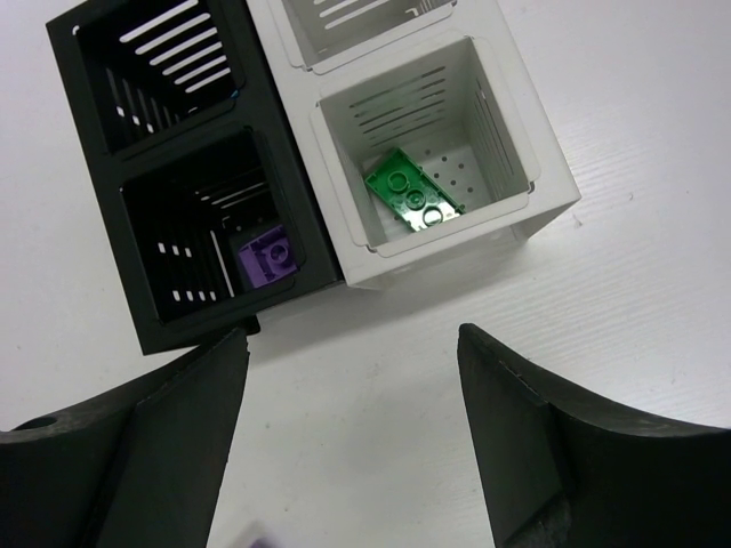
(1) For the gripper to line itself up with the white container at (432, 85), does it need to move left or right?
Solution: right
(2) Which way must the black container at (197, 168) move to reach the green lego at (396, 182), left or right?
Solution: right
(3) What vertical direction in the picture is the green lego at (396, 182) from the white container at (432, 85), up or down?
Solution: down
(4) Would the fingertips overshoot the white container at (432, 85) if the gripper advanced 300 millimetres? (Y/N)
Solution: Y
(5) In the image, to move the white container at (432, 85) to the black container at (197, 168), is the direction down or up?
Solution: down
